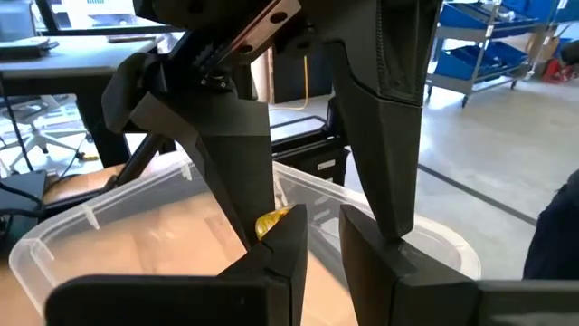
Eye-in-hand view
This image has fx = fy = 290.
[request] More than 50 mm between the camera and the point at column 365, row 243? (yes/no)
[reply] Yes
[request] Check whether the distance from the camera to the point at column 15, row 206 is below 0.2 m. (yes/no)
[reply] No
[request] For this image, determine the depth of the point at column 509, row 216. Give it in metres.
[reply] 1.505 m
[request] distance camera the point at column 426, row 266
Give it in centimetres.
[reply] 6.2 cm
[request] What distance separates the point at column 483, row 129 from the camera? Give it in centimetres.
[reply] 249.7 cm
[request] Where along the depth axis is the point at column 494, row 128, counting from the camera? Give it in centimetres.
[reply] 254.6 cm
